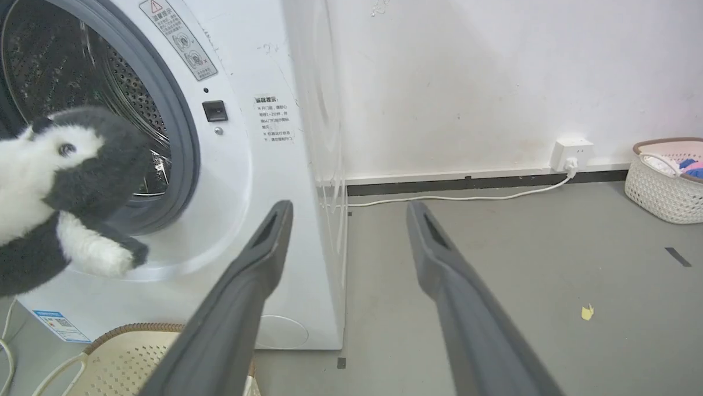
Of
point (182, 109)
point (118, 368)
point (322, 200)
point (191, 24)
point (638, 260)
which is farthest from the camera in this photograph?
point (638, 260)

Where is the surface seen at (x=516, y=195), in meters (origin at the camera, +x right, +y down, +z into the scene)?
(0.514, -0.007, 0.895)

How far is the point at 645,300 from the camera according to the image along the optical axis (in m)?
0.58

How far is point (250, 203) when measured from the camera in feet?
1.11

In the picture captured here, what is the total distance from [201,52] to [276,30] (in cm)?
8.6

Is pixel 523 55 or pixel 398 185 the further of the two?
pixel 398 185

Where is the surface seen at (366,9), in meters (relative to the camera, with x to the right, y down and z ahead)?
(0.035, -0.464, 0.682)

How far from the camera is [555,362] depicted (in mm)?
510

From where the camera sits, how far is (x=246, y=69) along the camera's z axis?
0.834 feet

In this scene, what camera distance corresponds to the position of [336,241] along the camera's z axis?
1.740 ft

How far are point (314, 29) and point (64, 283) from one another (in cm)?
58.0

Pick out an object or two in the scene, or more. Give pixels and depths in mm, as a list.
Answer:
- plush (30,178): 224 mm

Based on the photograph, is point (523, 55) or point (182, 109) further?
point (523, 55)

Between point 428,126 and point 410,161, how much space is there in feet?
0.41

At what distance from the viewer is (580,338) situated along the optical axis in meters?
0.54

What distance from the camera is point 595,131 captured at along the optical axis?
2.739 ft

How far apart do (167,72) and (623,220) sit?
1.07m

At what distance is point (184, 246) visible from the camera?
410mm
